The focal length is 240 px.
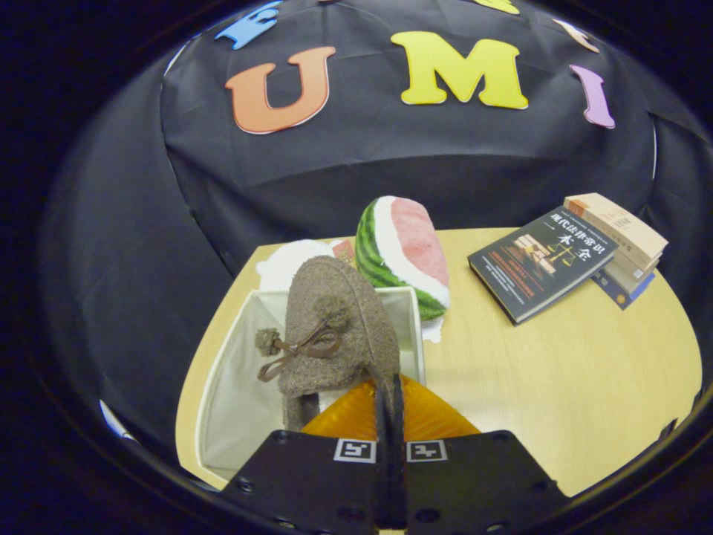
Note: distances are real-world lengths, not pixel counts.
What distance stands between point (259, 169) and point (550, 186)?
2.914 feet

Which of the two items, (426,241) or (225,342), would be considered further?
(426,241)

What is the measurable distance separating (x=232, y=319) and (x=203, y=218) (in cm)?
55.1

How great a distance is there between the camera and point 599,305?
266mm

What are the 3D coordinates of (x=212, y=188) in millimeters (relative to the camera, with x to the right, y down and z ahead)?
(-505, -302, 661)

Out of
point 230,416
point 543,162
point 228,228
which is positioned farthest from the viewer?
point 228,228

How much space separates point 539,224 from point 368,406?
48.2 centimetres

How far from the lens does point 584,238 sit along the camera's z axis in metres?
0.29

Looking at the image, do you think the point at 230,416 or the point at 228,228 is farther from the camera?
the point at 228,228

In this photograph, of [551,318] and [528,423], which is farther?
[551,318]

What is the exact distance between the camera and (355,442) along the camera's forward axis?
6.4 centimetres

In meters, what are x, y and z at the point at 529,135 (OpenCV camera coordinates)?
(0.452, -0.434, 0.430)

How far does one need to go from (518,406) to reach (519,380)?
0.05 meters

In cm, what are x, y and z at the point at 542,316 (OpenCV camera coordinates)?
(30.5, 9.5, 30.2)

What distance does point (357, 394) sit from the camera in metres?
0.12

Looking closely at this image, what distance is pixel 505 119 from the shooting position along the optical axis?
421mm

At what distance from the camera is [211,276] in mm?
804

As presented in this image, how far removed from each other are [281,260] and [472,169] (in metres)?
0.54

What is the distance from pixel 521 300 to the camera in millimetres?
303

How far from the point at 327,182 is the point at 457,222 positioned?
1.331ft

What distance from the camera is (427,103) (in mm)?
444

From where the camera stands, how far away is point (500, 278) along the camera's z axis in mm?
351

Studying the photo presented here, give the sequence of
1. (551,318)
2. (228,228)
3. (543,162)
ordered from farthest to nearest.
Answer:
(228,228) → (543,162) → (551,318)
